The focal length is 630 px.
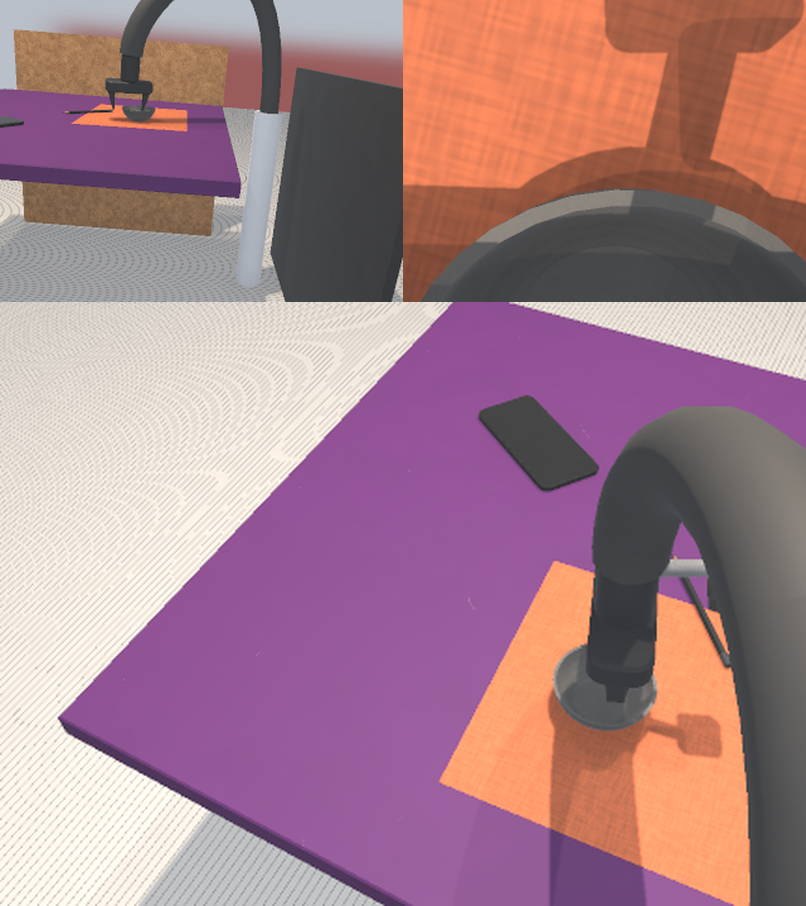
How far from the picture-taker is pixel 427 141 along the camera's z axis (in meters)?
0.143

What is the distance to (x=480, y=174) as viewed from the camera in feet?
0.479

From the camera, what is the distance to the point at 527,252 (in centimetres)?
14.0

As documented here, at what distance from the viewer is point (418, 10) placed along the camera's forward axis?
137 mm

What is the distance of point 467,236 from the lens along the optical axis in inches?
5.87

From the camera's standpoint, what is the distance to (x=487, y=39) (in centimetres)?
13.9

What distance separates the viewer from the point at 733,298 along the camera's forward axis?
0.147m

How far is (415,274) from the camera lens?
0.150 metres
